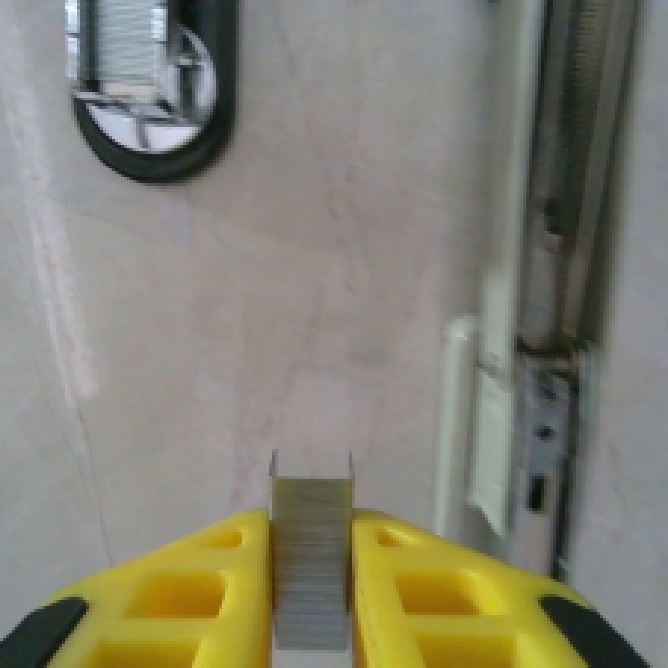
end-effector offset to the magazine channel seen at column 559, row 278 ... Right by 55mm / up by 31mm / forward by 45mm
